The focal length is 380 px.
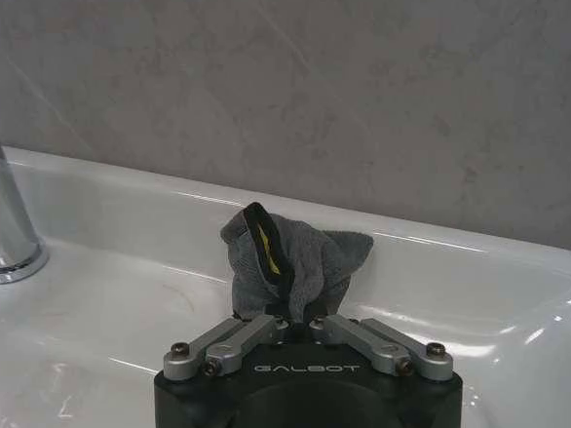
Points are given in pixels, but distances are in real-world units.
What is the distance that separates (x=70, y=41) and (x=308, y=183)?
196 mm

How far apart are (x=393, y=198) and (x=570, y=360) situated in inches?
5.53

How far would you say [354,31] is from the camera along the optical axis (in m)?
0.23

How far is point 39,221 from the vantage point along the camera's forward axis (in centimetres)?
31.1

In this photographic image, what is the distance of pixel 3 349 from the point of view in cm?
23.8

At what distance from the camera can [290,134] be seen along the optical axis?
26.7cm

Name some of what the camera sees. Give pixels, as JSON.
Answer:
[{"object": "towel", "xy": [289, 264]}]

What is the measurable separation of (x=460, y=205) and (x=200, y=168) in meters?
0.19

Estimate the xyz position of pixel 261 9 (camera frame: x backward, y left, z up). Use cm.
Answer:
(-23.3, 1.5, 12.5)

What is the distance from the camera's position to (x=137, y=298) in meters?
0.28

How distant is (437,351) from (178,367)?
83mm

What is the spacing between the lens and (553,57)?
219mm

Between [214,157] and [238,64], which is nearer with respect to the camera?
[238,64]

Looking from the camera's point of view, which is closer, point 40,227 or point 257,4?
point 257,4

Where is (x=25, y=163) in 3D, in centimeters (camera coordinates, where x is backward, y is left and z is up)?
(-30.0, 21.0, 4.1)

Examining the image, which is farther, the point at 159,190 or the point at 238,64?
the point at 159,190

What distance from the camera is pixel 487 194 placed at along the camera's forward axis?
263 millimetres

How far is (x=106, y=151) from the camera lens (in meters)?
0.30
